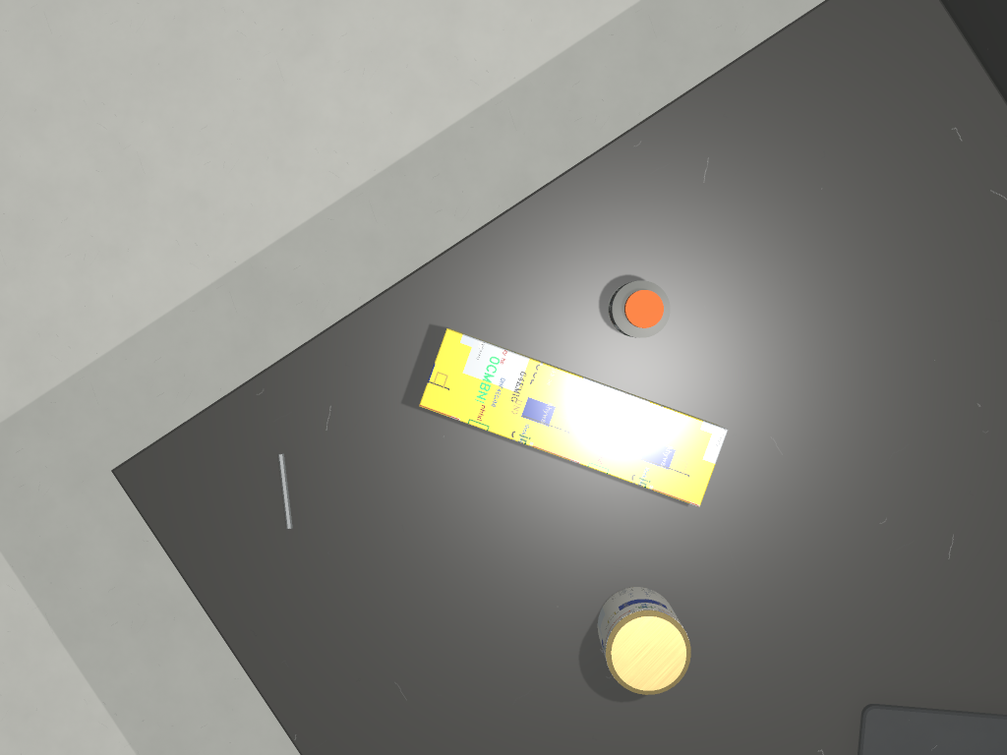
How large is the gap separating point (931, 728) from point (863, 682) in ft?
0.219

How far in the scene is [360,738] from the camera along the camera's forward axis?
1.433 metres

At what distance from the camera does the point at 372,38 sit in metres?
2.119

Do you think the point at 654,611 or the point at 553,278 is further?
the point at 553,278

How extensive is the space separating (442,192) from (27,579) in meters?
0.716

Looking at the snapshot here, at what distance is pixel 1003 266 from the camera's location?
1.420 meters

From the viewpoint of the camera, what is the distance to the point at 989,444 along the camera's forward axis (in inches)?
56.10

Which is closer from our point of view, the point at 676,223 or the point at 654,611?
the point at 654,611

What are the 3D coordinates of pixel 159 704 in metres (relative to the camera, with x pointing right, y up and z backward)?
(-0.435, -0.414, -2.148)

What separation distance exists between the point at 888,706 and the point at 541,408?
0.392 m

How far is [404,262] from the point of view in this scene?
212.8 cm

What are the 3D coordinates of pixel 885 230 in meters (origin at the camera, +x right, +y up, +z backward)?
(0.319, 0.123, -1.419)

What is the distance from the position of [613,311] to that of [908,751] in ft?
1.475

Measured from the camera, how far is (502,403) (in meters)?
1.358

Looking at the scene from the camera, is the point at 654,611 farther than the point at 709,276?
No

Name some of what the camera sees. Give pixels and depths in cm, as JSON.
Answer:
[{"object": "box", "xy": [573, 417], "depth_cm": 135.8}]

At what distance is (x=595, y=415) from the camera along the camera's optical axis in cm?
135.8

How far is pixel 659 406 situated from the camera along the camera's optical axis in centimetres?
135.8
